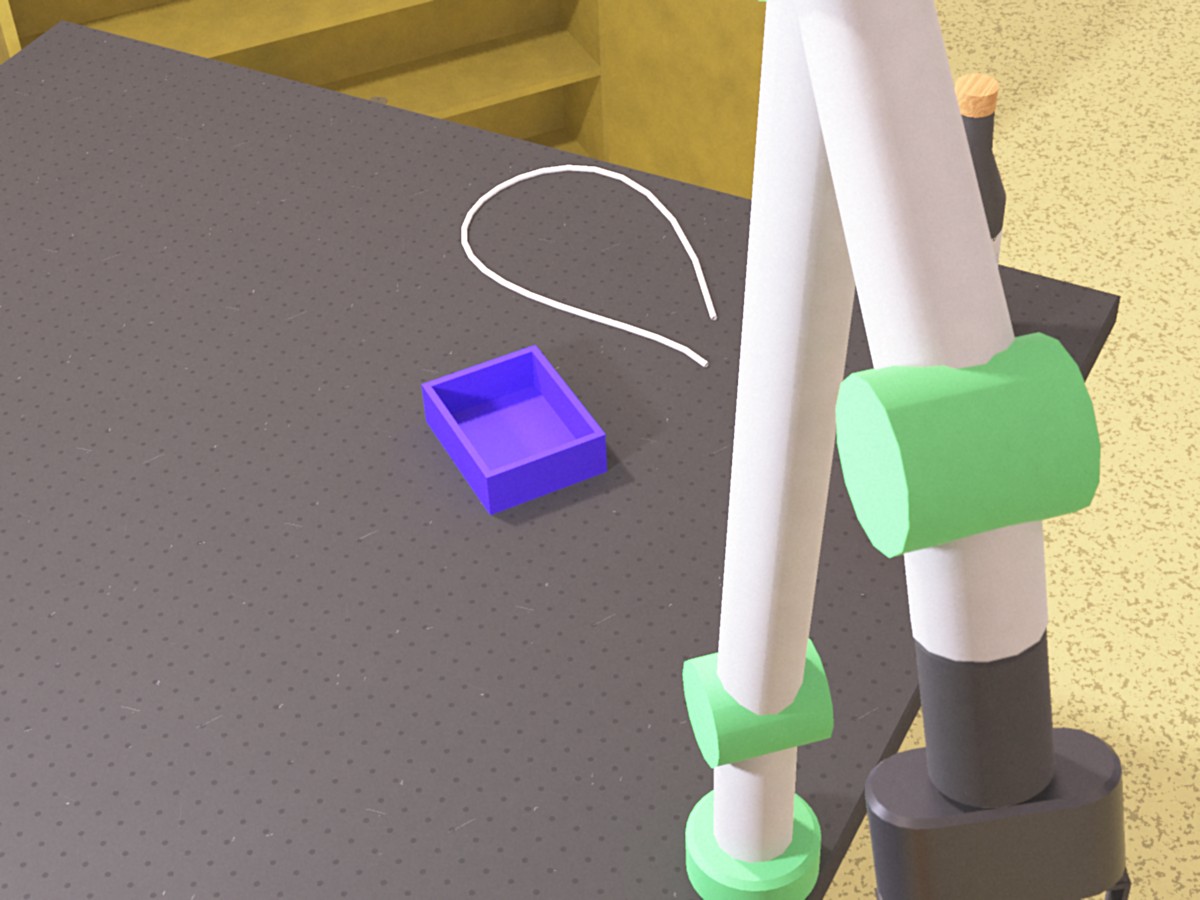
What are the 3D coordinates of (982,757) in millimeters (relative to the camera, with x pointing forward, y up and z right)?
(656, -105, 130)

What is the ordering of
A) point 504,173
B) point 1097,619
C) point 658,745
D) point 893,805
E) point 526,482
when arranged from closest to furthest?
point 893,805 < point 658,745 < point 526,482 < point 504,173 < point 1097,619

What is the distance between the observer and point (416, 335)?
153.1 cm

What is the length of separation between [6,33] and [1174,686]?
155.9 centimetres

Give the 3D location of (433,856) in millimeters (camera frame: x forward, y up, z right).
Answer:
(1158, -245, -100)

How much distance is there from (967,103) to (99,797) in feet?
2.44

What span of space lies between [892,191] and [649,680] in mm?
679

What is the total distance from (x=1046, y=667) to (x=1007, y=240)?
245.3 cm

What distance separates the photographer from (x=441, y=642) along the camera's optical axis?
1286 millimetres

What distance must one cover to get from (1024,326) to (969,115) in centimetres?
22.7

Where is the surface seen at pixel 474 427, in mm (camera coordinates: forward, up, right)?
(1441, 17, -94)

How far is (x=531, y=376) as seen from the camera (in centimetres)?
146.9

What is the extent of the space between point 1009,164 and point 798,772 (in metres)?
2.16

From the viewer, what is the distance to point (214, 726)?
1.24m

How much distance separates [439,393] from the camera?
56.50 inches

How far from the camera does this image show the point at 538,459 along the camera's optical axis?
1.36 m

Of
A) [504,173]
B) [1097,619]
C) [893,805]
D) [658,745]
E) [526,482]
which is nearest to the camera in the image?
[893,805]

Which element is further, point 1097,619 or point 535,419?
point 1097,619

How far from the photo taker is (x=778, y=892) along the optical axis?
1099mm

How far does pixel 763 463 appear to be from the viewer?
865 mm

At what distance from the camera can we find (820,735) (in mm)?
1032
